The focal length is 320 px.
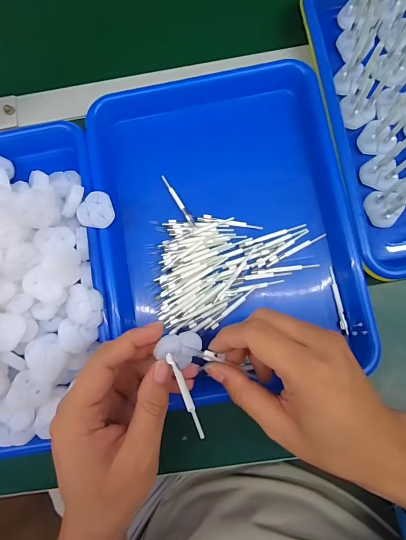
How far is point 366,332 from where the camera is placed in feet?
0.97

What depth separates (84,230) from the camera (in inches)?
12.68

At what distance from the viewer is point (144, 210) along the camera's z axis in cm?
35.1

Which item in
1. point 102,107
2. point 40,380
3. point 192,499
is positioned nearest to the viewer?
point 40,380

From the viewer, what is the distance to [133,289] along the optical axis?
0.34 meters

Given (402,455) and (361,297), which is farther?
(361,297)

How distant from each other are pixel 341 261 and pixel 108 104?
11.60 inches

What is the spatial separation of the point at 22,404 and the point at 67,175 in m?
0.24

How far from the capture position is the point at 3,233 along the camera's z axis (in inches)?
11.14

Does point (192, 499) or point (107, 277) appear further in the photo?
point (192, 499)

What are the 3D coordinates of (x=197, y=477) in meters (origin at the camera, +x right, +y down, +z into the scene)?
(-0.006, 0.264, 0.403)

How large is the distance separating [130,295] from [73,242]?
78 millimetres

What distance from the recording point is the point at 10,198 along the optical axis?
28.6cm

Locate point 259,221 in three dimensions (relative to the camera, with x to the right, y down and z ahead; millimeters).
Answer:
(63, -55, 357)

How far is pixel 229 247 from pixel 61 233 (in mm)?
170

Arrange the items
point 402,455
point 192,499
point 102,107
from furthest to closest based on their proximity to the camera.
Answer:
1. point 192,499
2. point 102,107
3. point 402,455

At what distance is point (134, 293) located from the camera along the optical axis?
33.8 cm

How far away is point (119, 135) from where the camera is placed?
355mm

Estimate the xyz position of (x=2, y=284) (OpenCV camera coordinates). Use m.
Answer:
(-0.185, 0.013, 0.294)

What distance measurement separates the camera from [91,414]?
0.22 m

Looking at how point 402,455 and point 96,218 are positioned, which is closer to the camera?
point 402,455

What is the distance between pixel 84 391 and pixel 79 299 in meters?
0.11

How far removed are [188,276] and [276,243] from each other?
0.10 metres
